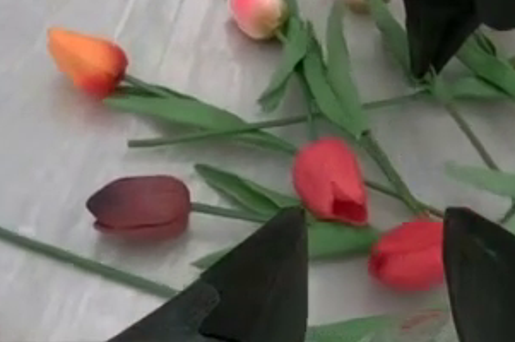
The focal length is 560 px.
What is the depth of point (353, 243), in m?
0.286
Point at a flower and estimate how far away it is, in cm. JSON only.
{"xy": [329, 185], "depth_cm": 27.6}
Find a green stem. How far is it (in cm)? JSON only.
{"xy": [204, 209], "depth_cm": 28.6}
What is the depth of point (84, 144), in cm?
30.0
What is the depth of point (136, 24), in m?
0.369
